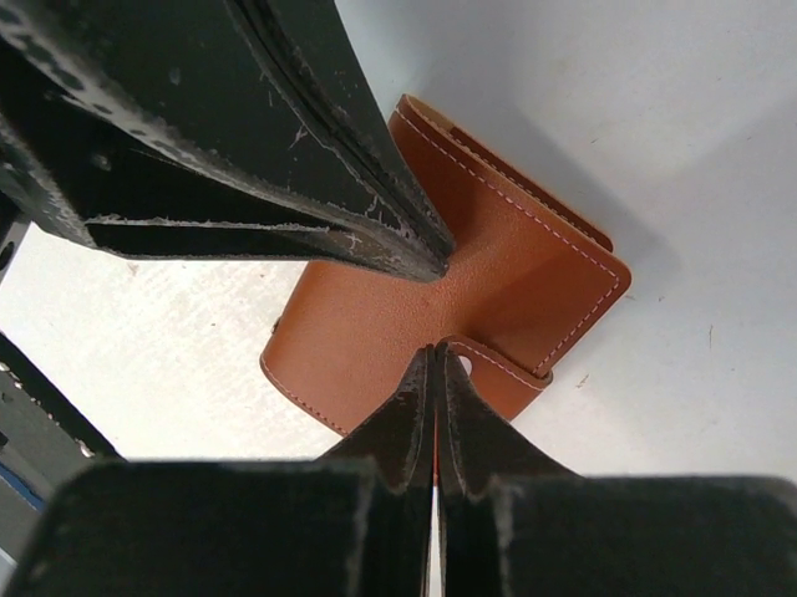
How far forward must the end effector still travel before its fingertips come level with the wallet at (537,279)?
Approx. 0.014 meters.
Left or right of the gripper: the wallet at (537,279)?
Right.
